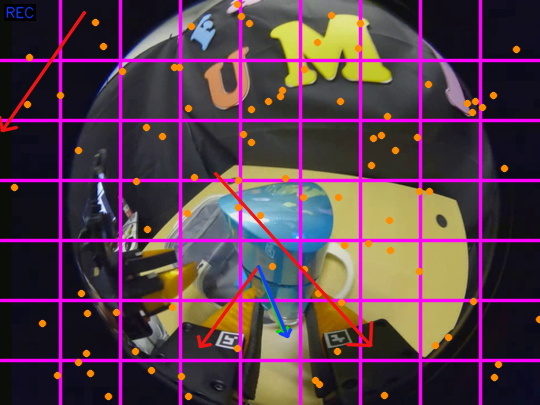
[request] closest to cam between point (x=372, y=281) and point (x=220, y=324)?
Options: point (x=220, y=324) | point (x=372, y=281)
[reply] point (x=220, y=324)
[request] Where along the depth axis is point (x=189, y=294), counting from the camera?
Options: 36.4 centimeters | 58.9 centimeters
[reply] 36.4 centimeters
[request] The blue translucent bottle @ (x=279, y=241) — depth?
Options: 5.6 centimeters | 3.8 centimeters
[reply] 5.6 centimeters
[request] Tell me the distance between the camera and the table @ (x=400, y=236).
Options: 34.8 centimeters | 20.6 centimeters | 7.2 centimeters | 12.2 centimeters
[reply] 34.8 centimeters
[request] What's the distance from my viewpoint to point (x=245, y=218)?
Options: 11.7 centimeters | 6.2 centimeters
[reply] 6.2 centimeters
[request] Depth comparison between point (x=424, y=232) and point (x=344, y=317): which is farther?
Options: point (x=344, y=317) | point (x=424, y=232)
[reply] point (x=424, y=232)
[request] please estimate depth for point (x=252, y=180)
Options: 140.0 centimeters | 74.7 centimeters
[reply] 74.7 centimeters
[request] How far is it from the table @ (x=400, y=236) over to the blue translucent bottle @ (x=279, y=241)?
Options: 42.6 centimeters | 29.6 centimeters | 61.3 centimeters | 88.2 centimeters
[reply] 42.6 centimeters
